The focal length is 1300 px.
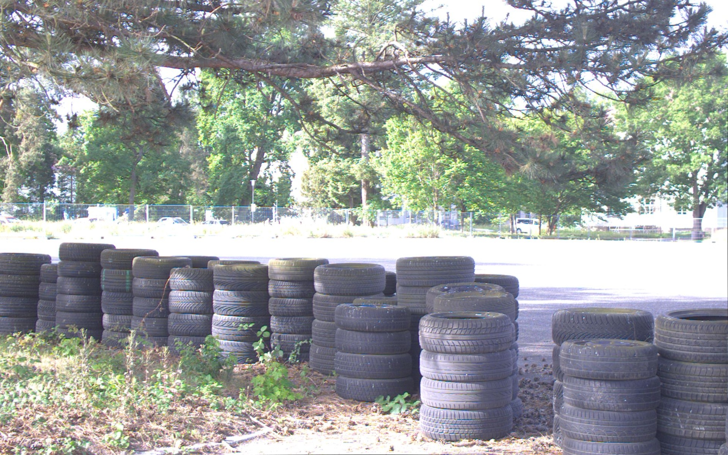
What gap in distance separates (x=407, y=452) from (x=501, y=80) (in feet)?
11.7

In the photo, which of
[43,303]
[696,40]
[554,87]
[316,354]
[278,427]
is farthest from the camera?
[43,303]

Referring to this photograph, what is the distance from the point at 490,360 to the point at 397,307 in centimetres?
255

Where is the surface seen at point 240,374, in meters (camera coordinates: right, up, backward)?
(-1.00, -1.24, -10.71)

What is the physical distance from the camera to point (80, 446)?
765 centimetres

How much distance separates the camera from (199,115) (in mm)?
15525

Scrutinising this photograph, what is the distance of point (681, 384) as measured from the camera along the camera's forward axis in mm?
7653

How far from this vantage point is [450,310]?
9223 mm

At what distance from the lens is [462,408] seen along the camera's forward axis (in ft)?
28.0

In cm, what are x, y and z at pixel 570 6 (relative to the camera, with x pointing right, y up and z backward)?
(187, 192, -1162)

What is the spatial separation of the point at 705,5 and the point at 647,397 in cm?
510

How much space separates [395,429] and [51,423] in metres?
2.48

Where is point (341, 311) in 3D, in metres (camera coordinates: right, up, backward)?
(-0.18, -0.79, -11.72)

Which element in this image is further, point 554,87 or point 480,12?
point 480,12

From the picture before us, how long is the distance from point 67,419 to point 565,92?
4.88 metres

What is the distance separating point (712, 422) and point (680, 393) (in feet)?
0.82

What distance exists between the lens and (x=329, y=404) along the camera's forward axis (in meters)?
9.95

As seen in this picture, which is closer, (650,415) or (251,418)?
(650,415)

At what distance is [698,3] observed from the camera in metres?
11.5

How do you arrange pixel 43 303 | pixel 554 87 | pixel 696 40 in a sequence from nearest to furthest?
pixel 554 87 → pixel 696 40 → pixel 43 303

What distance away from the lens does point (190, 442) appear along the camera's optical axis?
8136 mm

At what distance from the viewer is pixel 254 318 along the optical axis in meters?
12.5

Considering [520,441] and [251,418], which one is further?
[251,418]
